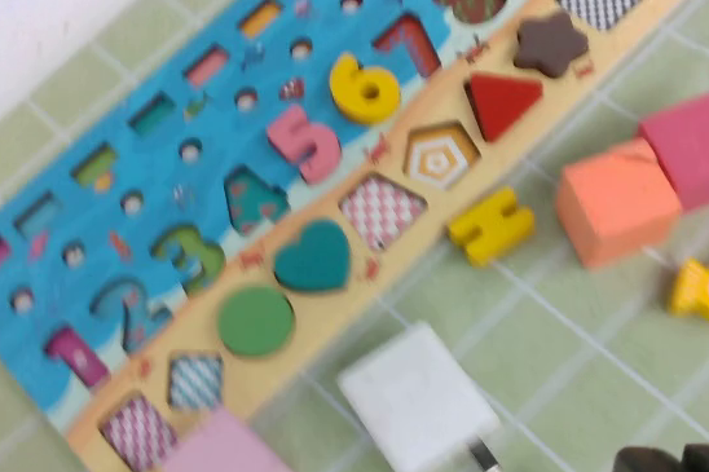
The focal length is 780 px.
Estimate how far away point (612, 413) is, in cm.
32.9
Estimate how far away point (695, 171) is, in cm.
32.2
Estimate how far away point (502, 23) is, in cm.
40.5
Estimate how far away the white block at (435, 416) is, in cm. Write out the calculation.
Physical size ≈ 4.6 cm
Edges: (382, 452), (478, 388)
Size in pixels = √((478 - 382)² + (452 - 388)²) = 115 px
Distance from the camera = focal length × physical size / size in pixels = 780 × 4.6 / 115 = 31.2 cm
